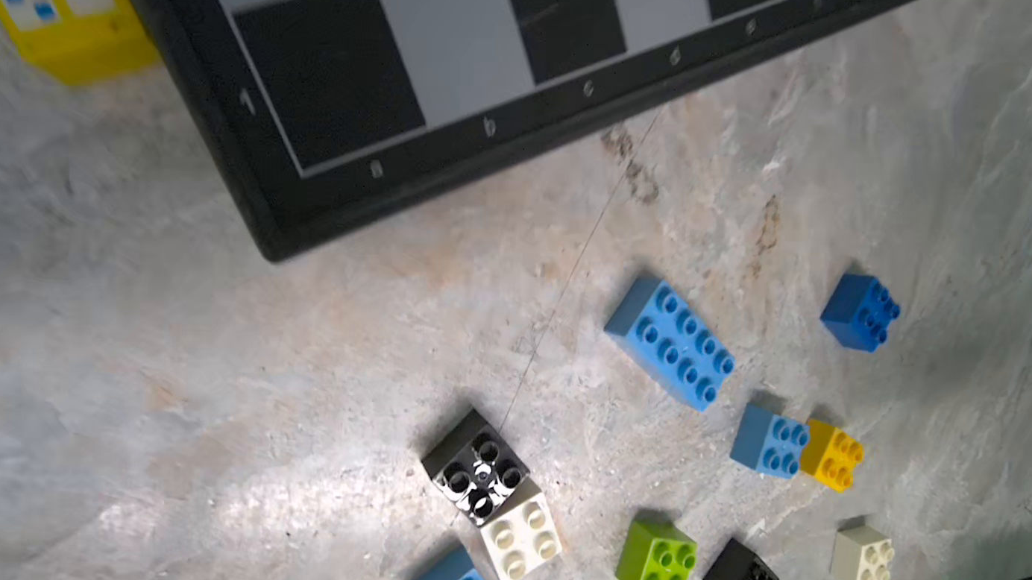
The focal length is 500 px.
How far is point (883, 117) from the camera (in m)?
0.296
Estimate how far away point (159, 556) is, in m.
0.182
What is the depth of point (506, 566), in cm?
21.8
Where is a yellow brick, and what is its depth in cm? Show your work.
Position in the image: (831, 455)
Opposite edges: (817, 479), (840, 429)
Size in the image = √((840 − 817)² + (479 − 429)²) = 55 px
Physical size ≈ 3.1 cm
Depth = focal length × physical size ÷ size in the image = 500 × 3.1 ÷ 55 = 28.2 cm
